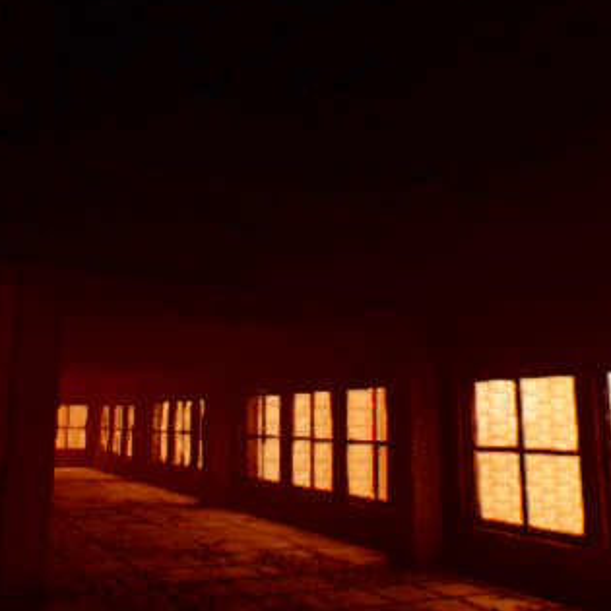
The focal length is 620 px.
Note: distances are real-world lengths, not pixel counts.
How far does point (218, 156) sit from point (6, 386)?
9.39ft

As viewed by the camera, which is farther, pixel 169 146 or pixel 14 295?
pixel 14 295

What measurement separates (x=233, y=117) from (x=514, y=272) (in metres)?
3.38

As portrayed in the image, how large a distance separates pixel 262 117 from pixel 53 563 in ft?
16.6

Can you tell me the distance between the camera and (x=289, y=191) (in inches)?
136

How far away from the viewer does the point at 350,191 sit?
348 cm

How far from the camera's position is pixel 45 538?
4.58m

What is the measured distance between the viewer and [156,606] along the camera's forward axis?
4580 mm

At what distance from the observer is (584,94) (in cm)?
258

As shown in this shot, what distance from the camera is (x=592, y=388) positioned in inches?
225

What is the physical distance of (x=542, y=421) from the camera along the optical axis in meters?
61.3

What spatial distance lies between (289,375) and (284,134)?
23.6 feet

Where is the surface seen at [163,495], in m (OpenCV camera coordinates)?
(-2.82, 3.74, 11.88)

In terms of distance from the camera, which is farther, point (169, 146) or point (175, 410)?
point (175, 410)

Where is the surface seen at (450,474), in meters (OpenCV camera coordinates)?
(1.49, 1.79, 6.86)

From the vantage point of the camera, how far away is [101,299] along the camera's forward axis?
16.8ft

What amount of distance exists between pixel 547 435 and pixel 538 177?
207ft

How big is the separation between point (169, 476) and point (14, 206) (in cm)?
1092

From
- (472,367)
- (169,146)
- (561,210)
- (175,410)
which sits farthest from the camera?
(175,410)

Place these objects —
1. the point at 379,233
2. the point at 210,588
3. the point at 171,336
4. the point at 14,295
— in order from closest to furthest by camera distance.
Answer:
the point at 379,233 < the point at 14,295 < the point at 210,588 < the point at 171,336

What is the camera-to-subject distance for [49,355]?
4.82 m

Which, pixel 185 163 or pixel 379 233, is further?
pixel 379 233

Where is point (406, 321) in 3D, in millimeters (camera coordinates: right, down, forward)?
(1043, 170, 6982)
